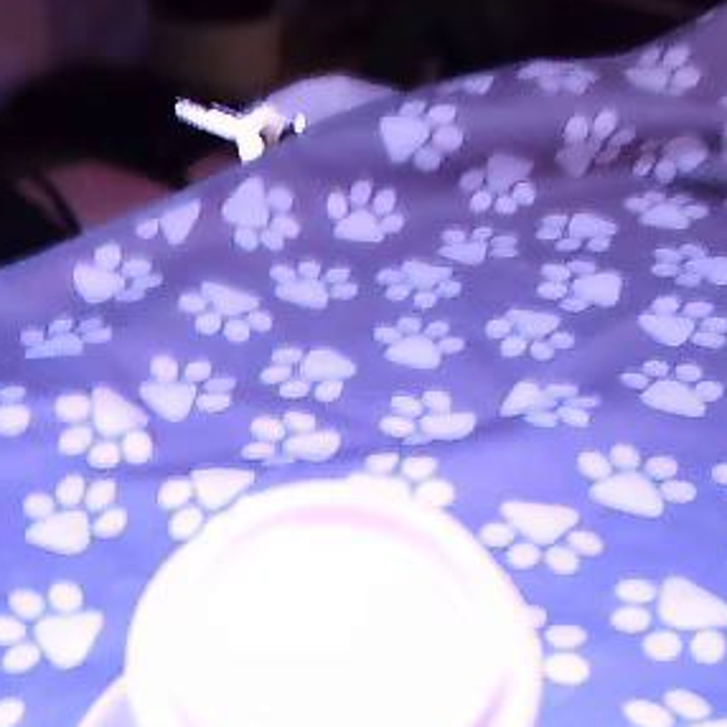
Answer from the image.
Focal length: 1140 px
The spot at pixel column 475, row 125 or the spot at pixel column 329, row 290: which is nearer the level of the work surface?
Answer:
The one that's lower is the spot at pixel column 329, row 290.
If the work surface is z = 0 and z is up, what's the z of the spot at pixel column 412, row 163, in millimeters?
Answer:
Measured up from the work surface, the spot at pixel column 412, row 163 is at 16mm.
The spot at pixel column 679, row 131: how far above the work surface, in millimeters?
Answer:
The spot at pixel column 679, row 131 is 18mm above the work surface.
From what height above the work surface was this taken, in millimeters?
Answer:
The camera is 240mm above the work surface.
